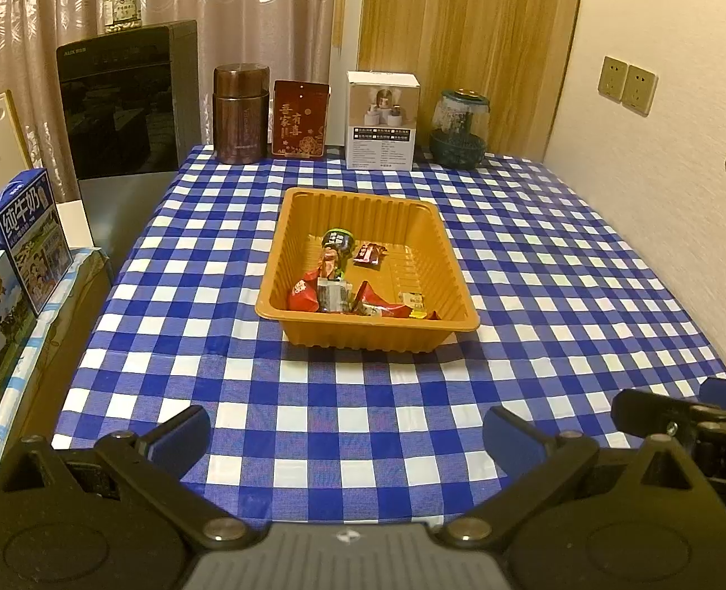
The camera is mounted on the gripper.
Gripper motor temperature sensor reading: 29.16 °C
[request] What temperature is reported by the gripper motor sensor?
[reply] The gripper motor sensor reports a temperature of 29.16 °C.
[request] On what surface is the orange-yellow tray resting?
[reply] The tray is resting on a table covered with a blue-and-white checked cloth.
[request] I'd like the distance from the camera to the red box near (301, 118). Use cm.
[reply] roughly 76.6 cm
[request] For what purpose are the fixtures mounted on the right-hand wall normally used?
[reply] Supplying electrical power
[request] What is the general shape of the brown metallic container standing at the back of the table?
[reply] Cylindrical
